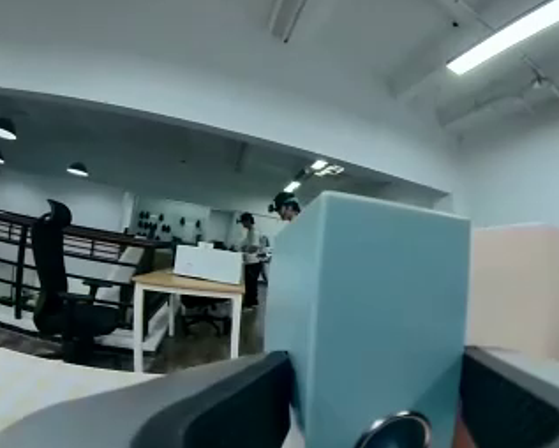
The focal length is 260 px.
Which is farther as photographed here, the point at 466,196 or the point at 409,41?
the point at 466,196

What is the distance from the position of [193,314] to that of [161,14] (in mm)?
3365

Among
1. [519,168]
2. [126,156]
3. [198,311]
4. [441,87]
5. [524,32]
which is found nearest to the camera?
[524,32]

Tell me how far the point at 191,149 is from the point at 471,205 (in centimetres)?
520.3

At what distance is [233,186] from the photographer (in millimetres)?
5754

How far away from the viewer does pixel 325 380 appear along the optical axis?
87 millimetres

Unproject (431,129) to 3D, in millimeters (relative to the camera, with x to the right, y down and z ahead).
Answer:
(1959, -1300, 3024)

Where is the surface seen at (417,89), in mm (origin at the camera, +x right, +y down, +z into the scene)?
(1507, -1609, 2586)

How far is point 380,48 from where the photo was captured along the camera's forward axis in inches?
98.37

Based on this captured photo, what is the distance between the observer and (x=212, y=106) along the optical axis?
98.90 inches

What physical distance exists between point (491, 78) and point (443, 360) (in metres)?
3.475

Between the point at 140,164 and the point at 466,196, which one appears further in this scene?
the point at 140,164

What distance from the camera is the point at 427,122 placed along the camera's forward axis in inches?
118.86

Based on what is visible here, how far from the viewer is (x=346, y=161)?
2.762m

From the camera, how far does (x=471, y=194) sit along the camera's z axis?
280.7 centimetres

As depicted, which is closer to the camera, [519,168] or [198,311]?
[519,168]

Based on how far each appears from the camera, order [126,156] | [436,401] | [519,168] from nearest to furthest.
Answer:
[436,401], [519,168], [126,156]

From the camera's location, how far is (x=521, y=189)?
2.105m

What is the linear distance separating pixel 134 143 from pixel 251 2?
386.0cm

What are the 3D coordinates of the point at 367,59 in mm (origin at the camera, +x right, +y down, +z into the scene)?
(932, -1984, 2727)

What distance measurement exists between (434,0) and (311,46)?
1448 millimetres

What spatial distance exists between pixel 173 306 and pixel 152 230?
3394mm

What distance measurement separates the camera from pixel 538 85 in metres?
1.477
